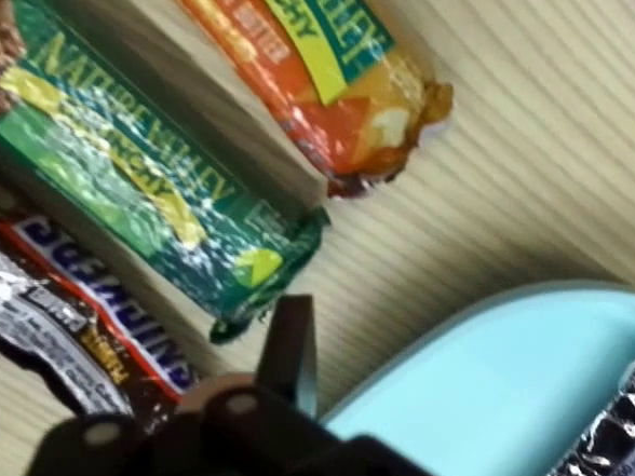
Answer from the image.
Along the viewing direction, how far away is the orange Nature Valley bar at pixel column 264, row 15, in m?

0.20 metres

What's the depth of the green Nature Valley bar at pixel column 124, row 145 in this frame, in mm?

216 millimetres

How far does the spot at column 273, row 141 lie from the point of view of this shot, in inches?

9 inches

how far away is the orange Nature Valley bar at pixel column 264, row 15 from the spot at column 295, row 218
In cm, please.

6 centimetres

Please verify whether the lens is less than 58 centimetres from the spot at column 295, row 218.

yes

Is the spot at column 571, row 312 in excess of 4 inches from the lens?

yes

